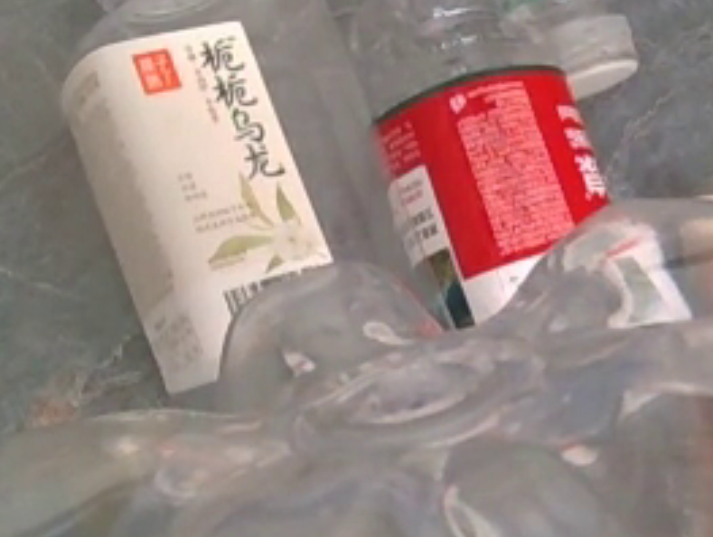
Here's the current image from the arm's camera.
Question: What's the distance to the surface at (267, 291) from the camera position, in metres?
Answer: 0.25

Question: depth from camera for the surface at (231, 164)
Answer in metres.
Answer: 0.26

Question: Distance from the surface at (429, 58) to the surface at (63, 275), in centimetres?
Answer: 11

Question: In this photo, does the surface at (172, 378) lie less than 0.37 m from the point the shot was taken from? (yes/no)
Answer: Yes

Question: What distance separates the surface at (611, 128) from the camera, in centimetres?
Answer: 39

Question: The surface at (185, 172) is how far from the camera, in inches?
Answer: 10

